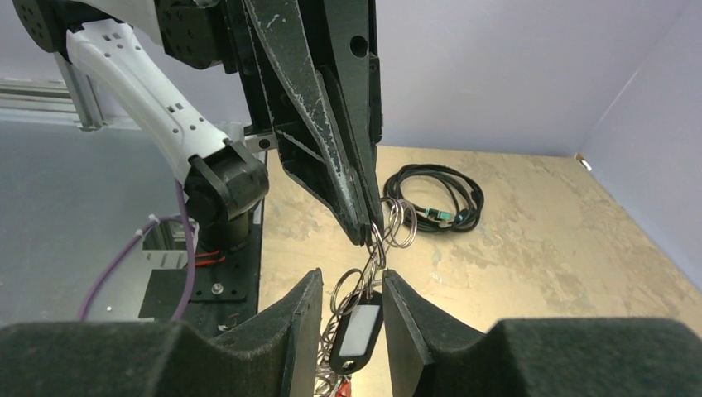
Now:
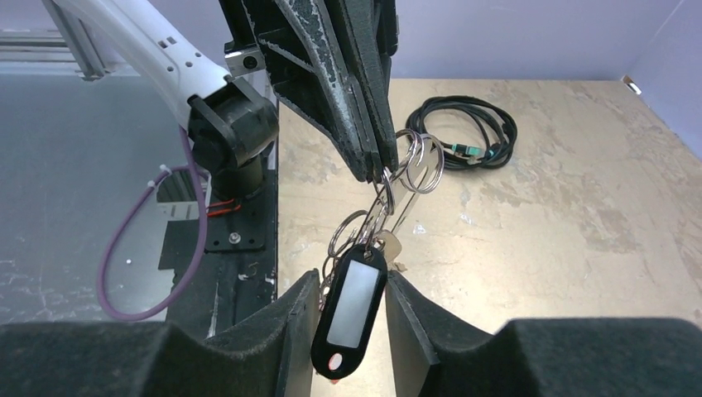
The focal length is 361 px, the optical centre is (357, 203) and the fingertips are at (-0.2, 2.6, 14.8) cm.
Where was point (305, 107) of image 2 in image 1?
[309, 183]
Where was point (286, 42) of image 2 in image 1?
[299, 134]
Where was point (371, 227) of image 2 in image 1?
[366, 280]
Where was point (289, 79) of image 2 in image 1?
[295, 158]
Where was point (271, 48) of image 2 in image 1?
[286, 138]
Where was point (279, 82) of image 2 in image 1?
[287, 160]
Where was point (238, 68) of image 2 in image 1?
[253, 147]
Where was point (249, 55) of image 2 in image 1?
[264, 138]
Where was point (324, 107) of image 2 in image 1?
[328, 187]
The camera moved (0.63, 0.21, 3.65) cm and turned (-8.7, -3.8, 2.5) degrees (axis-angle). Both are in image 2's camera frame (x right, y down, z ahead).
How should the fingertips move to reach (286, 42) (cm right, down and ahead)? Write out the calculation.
In image 1: (299, 134)
Lens distortion: small
With the camera's turn undone = (299, 134) rotated by (8.7, 3.8, -2.5) degrees = (317, 78)
Shift in y = 78 − 42 = 36 px
Pixels from centre = 78 − 203 = -125 px
Depth = (focal length × move down − pixels from centre × move ahead) / shift = (361 × 0.21 − (-125) × 3.65) / 36 = (75.81 − (-456.25)) / 36 = 532.06 / 36 = 14.8 cm
Right of the camera = (x − centre x) × depth / focal length = (286 − 357) × 14.8 / 361 = -2.9 cm
Down from the camera = (y − centre y) × depth / focal length = (42 − 203) × 14.8 / 361 = -6.6 cm
Offset = (right, down, depth) − fingertips = (-2.9, -6.6, 14.8) − (-0.2, 2.6, 14.8) = (-2.7, -9.2, 0.0) cm
Between the fingers? no
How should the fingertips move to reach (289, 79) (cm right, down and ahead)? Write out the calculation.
In image 1: (295, 158)
Lens distortion: small
With the camera's turn undone = (295, 158) rotated by (8.7, 3.8, -2.5) degrees = (315, 104)
Shift in x = 315 − 289 = 26 px
Pixels from centre = 315 − 357 = -42 px
Depth = (focal length × move right − pixels from centre × move ahead) / shift = (361 × 0.63 − (-42) × 3.65) / 26 = (227.43 − (-153.3)) / 26 = 380.73 / 26 = 14.6 cm
Right of the camera = (x − centre x) × depth / focal length = (289 − 357) × 14.6 / 361 = -2.8 cm
Down from the camera = (y − centre y) × depth / focal length = (79 − 203) × 14.6 / 361 = -5.0 cm
Offset = (right, down, depth) − fingertips = (-2.8, -5.0, 14.6) − (-0.2, 2.6, 14.8) = (-2.6, -7.6, -0.2) cm
Between the fingers? no
